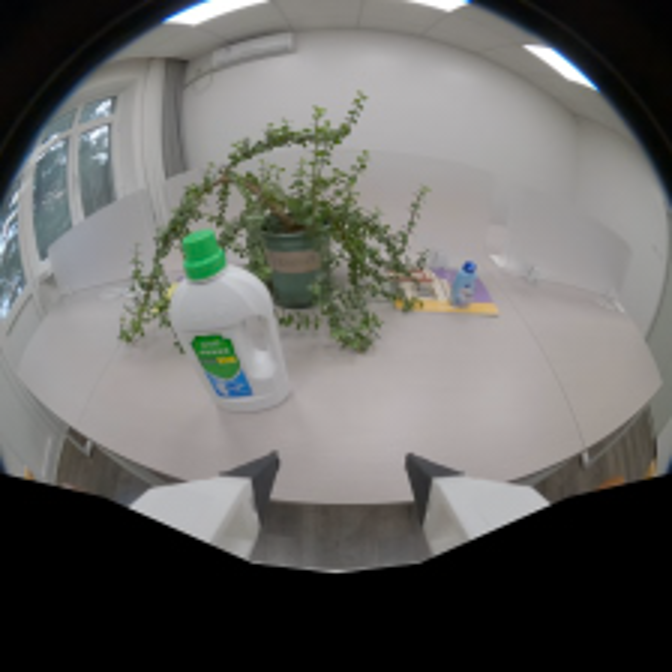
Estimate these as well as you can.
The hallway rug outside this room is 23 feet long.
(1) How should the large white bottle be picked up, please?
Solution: Grip its handle, keeping it upright
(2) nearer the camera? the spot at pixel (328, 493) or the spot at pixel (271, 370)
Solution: The spot at pixel (328, 493).
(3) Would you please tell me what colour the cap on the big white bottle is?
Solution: The cap on the big white bottle is green.
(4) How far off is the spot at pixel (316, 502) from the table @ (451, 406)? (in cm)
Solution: 23.9 centimetres.
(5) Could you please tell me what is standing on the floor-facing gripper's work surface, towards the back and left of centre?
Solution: A potted plant
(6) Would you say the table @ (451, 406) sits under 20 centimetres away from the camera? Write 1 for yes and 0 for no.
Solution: 0
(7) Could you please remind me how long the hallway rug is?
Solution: The hallway rug is 23 feet long.
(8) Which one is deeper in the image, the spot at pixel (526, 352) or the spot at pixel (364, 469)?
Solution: The spot at pixel (526, 352).
